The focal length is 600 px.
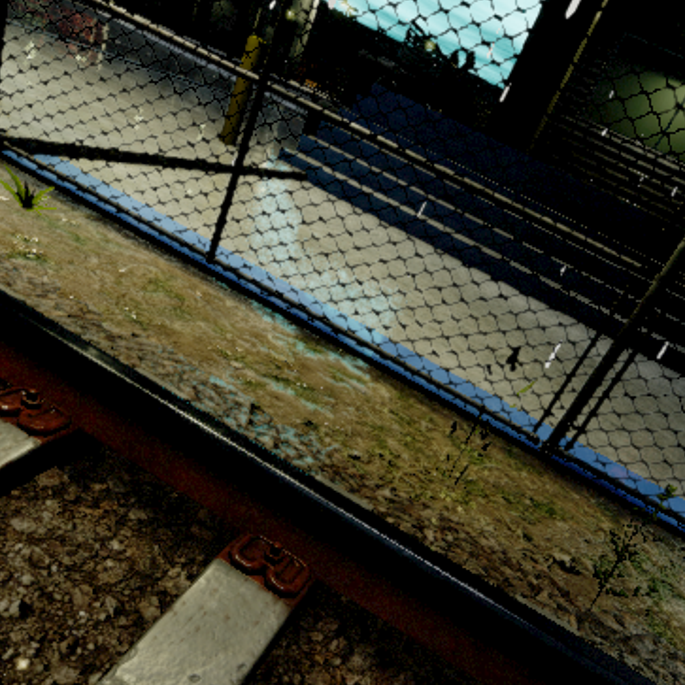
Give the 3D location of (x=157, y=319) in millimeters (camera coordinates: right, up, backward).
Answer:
(-896, 83, -2981)

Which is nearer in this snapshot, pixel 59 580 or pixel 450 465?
pixel 59 580

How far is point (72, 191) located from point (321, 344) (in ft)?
6.41

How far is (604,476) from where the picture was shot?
3.24 meters

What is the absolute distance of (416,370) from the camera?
3.51 m

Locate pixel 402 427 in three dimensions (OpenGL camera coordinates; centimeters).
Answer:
(30, -45, -300)

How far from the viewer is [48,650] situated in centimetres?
113

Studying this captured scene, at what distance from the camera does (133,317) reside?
2892mm

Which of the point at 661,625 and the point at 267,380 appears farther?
the point at 267,380

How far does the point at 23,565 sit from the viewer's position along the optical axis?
4.20 ft

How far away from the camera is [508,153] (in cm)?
1022

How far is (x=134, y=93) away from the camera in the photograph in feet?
28.6

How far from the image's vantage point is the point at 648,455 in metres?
4.06

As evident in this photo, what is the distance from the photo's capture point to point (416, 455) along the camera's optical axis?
109 inches

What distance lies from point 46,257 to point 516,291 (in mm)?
6090

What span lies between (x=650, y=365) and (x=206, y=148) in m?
5.69

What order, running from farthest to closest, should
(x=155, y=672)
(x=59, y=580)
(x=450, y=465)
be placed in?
(x=450, y=465), (x=59, y=580), (x=155, y=672)

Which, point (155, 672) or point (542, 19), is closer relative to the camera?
point (155, 672)

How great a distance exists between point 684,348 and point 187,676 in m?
8.30

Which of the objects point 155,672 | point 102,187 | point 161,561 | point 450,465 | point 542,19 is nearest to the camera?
point 155,672

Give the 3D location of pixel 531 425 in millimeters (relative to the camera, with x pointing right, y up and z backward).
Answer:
(1049, -484, -3329)

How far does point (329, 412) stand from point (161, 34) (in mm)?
2378

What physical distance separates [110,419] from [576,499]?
2.41m
